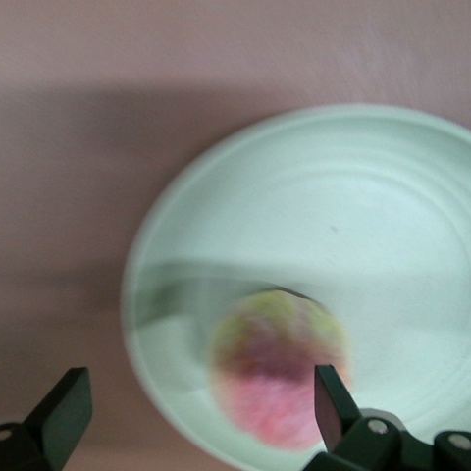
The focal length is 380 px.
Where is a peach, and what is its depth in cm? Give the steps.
Pixel: (281, 382)
Opposite edges: (244, 432), (309, 299)
Apparent size = √((309 - 244)² + (432 - 299)²) = 148 px
Real size ≈ 7.6 cm
Depth = focal length · real size / apparent size = 380 · 7.6 / 148 = 19.5 cm
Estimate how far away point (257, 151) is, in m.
0.185
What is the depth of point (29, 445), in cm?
10.0
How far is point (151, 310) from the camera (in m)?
0.217
